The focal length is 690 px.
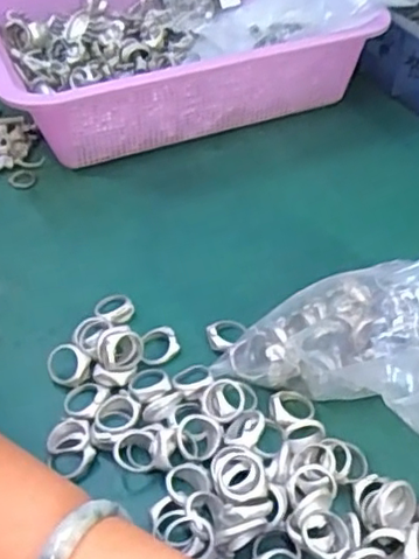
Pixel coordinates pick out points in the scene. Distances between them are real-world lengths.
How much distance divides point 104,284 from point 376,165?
8.95 inches

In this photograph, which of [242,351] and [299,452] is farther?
[242,351]

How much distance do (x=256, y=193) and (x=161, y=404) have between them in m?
0.20

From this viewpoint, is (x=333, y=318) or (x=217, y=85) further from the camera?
(x=217, y=85)

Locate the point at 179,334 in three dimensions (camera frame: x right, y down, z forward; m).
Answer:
(-0.018, 0.033, 0.413)

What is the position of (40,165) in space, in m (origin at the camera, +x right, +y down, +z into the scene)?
(-0.129, -0.088, 0.533)

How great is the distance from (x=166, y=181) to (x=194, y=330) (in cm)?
15.2

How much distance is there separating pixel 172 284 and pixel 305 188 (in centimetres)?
13.6

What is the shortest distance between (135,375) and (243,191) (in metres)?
0.18

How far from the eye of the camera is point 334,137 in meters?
0.55

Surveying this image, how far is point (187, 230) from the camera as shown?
47.2cm

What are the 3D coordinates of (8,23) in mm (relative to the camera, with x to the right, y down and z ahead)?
(-163, -208, 567)

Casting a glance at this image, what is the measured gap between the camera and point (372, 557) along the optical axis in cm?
29.5

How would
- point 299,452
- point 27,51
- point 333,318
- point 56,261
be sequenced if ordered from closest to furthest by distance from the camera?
point 299,452, point 333,318, point 56,261, point 27,51

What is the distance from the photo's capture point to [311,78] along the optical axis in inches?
20.97

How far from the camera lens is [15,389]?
0.39 m

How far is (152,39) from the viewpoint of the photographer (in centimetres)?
59.2

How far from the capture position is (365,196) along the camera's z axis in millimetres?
497

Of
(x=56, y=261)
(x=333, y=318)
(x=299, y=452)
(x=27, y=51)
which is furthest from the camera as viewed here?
(x=27, y=51)

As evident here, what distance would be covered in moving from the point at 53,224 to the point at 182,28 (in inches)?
9.10

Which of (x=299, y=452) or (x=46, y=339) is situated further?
(x=46, y=339)

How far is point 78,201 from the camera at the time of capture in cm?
49.9

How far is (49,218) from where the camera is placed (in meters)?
0.49
